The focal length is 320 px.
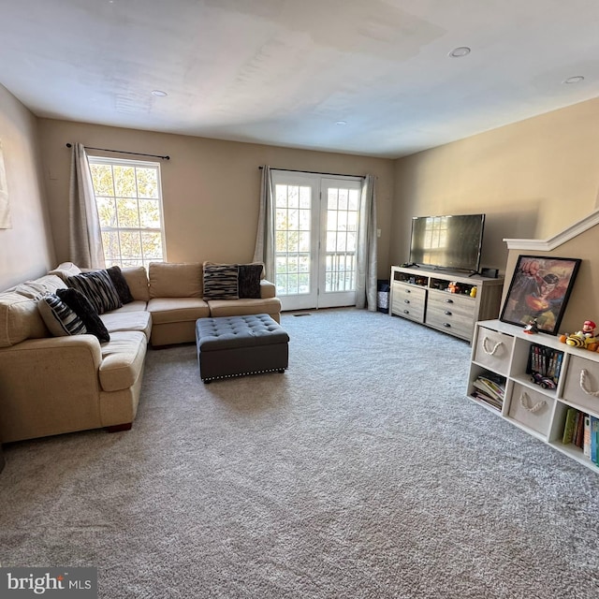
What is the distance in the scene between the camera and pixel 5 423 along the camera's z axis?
185 centimetres

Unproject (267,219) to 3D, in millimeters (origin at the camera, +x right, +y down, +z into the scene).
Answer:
(-478, -1183, 4738)

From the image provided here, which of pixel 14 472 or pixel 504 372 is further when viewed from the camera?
pixel 504 372

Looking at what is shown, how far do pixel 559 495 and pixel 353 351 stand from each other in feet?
6.75

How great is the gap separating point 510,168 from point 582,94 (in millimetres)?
914

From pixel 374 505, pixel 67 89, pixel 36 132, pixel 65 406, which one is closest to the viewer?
pixel 374 505

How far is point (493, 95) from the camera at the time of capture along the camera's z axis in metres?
2.88

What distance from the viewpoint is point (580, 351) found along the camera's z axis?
1.85 m

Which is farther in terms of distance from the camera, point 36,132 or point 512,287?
point 36,132

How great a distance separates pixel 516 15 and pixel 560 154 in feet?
6.53

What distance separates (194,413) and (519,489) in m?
1.99

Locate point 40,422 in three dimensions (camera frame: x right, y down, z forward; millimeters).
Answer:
(-1542, 733, 1909)

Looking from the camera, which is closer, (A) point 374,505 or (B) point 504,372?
(A) point 374,505

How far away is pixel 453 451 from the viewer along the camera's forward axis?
1.92 meters

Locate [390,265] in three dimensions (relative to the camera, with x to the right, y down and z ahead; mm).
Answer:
(1664, -623, 5844)

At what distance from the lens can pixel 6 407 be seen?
6.00ft

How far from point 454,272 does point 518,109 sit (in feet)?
6.08

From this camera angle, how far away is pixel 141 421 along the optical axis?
2.18 meters

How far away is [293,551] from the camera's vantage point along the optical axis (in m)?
1.29

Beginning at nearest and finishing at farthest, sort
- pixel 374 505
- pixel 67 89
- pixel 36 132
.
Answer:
pixel 374 505
pixel 67 89
pixel 36 132

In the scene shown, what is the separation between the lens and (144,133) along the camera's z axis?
407 centimetres

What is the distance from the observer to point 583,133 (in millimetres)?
3018

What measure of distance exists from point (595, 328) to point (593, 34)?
1.79m
